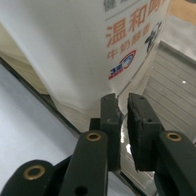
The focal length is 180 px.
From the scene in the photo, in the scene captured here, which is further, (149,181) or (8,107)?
(8,107)

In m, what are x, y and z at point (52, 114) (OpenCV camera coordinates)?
(-0.045, 0.017, 0.182)

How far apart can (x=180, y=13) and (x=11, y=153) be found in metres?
0.211

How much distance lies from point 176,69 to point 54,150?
15.3 cm

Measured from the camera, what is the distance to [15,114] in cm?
18.7

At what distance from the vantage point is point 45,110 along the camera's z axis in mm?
185

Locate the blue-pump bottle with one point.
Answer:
[73, 49]

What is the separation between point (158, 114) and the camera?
17.2 centimetres

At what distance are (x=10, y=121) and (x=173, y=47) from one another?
0.647 ft

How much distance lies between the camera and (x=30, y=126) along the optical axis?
0.591 feet

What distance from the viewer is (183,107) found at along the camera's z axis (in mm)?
173

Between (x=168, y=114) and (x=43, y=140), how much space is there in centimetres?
12.4

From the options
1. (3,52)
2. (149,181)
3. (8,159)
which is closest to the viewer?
(3,52)

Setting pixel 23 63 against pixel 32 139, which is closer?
pixel 23 63

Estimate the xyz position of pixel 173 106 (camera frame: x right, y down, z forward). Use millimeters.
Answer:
(76, 9, 174)

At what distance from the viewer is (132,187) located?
0.142m

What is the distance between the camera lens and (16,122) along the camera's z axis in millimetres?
183

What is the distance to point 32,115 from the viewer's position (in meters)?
0.185
